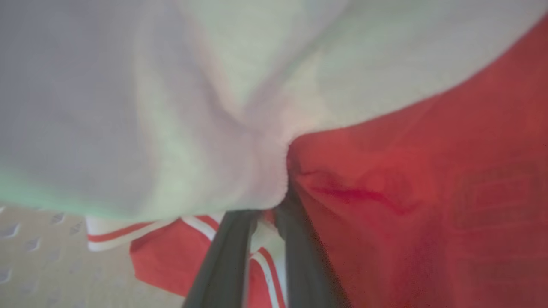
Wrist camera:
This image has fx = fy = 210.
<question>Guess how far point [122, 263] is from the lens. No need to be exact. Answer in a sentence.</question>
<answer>Point [122, 263] has a depth from the camera of 0.14 metres.</answer>
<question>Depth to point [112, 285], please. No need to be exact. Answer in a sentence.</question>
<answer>Point [112, 285] is at a depth of 0.14 metres.</answer>
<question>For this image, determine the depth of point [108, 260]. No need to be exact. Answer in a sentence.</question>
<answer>Seen from the camera, point [108, 260] lies at a depth of 0.14 metres.</answer>
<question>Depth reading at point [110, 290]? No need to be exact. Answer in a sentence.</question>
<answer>Measured from the camera, point [110, 290] is 0.13 metres away.</answer>
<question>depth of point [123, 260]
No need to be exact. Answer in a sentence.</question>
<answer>Along the camera's viewing axis, point [123, 260] is 0.14 metres out.</answer>
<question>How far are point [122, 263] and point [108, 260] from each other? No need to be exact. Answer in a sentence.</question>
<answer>Taking depth into account, point [122, 263] and point [108, 260] are 0.01 metres apart.</answer>
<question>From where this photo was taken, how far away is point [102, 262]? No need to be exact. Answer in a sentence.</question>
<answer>Point [102, 262] lies at roughly 0.14 metres from the camera.</answer>
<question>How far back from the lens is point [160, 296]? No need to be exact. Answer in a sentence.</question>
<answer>The camera sees point [160, 296] at a depth of 0.14 metres.</answer>
